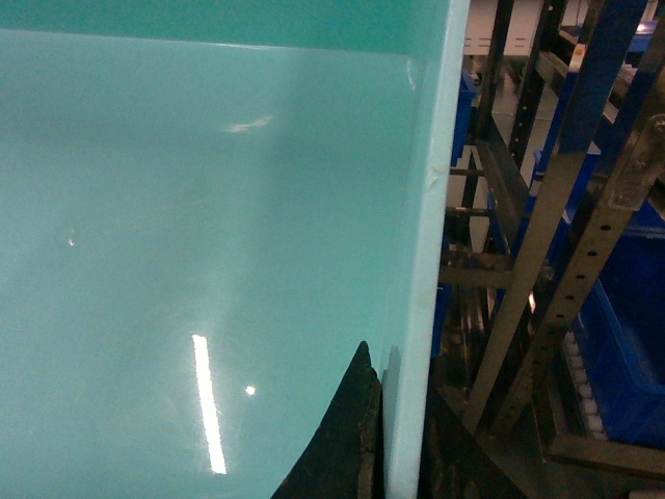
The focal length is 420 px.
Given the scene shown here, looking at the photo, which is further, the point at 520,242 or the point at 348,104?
the point at 520,242

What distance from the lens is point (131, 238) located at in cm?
17.5

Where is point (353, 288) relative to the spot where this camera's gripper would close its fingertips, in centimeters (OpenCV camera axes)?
(-0.5, -1.0, 6.3)

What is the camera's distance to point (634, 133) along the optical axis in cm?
45.6

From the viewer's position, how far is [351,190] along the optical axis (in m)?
0.172

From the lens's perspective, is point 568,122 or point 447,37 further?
point 568,122

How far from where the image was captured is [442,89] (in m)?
0.070

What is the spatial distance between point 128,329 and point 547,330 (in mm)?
730

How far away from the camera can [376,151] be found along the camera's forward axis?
174mm

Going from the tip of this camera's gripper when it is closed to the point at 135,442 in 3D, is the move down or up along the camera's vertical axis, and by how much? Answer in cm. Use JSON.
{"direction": "down", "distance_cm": 4.7}

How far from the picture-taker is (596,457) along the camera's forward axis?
762 millimetres

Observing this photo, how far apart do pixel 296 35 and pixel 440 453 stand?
17.3 centimetres

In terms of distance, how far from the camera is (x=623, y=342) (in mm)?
718

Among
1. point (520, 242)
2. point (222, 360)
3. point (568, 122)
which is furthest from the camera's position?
point (520, 242)

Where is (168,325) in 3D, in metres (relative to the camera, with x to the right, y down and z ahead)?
(-0.069, 0.028, 0.166)

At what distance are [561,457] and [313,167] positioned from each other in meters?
0.846

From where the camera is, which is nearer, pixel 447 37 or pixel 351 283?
pixel 447 37

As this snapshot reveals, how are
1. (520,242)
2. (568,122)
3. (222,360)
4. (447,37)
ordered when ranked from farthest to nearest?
(520,242)
(568,122)
(222,360)
(447,37)

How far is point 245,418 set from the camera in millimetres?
154

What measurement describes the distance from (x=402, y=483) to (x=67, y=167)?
190 mm

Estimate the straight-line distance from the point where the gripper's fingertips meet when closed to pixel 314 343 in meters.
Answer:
0.063

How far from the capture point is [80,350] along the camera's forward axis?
16.6 centimetres

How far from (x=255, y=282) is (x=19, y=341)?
3.90 inches

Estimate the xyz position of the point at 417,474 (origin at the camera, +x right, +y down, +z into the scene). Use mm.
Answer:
(12, 35, 67)

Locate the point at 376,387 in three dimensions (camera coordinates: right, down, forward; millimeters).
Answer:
(6, 25, 80)

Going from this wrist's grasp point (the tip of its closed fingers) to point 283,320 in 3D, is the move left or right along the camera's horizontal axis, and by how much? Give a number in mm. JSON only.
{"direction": "left", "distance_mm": 32}

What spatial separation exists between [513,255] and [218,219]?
0.555 m
